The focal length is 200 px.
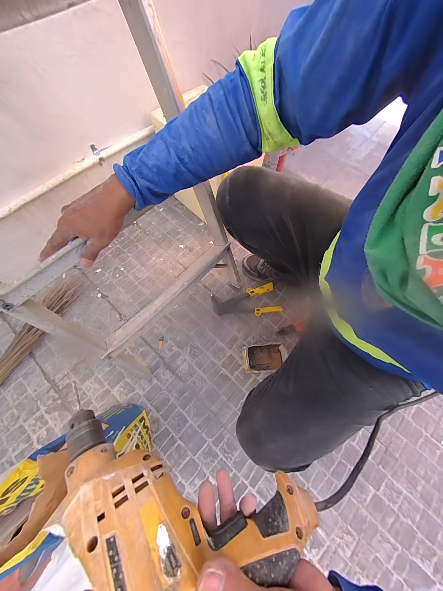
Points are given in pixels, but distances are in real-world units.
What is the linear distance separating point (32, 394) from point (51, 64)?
0.891 metres

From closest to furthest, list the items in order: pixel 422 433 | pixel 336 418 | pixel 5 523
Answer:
pixel 5 523
pixel 336 418
pixel 422 433

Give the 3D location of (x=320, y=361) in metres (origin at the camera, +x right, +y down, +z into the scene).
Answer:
(0.206, 0.136, 0.408)

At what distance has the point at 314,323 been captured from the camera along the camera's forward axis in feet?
1.538

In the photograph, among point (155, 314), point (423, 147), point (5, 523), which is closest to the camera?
point (423, 147)

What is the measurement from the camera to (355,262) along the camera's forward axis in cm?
24.0

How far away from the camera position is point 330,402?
1.163 ft

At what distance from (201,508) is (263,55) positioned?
46.3cm

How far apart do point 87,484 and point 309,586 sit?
0.199 metres

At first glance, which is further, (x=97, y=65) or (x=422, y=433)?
(x=422, y=433)

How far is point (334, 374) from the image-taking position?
380 millimetres

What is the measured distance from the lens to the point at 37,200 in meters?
0.582

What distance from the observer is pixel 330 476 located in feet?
1.924

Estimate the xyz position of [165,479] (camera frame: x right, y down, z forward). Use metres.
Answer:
(-0.052, 0.171, 0.182)

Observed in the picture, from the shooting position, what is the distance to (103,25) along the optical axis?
0.429 meters

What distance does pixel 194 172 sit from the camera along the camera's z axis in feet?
0.922

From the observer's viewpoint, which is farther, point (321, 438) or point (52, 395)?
point (52, 395)

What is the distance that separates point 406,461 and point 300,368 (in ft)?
1.876

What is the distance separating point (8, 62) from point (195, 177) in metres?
0.484

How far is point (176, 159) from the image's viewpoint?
258 mm

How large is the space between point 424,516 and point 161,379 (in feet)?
2.811

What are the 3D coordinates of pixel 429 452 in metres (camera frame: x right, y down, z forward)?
(0.649, 0.491, 0.613)

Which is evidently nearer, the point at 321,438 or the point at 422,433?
the point at 321,438
